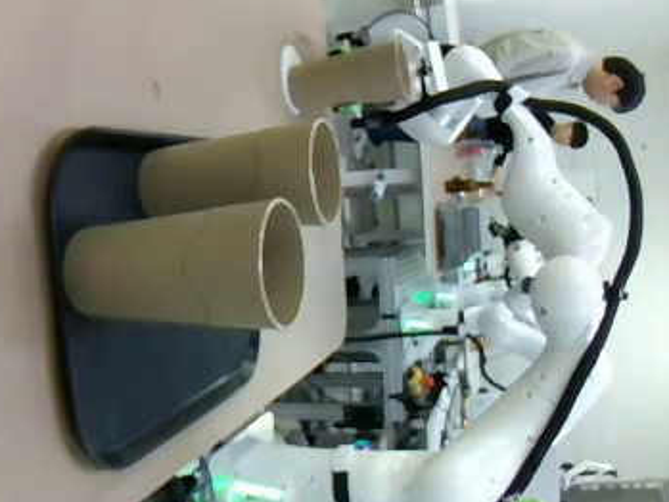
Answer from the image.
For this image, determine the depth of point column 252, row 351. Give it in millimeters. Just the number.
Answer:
774
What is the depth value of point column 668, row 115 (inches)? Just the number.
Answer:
175.7
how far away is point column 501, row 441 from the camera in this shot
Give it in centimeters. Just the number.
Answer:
96.6
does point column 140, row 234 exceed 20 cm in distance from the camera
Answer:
Yes
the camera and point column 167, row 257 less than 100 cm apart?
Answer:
Yes
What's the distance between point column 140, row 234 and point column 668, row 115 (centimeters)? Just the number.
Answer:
481.5
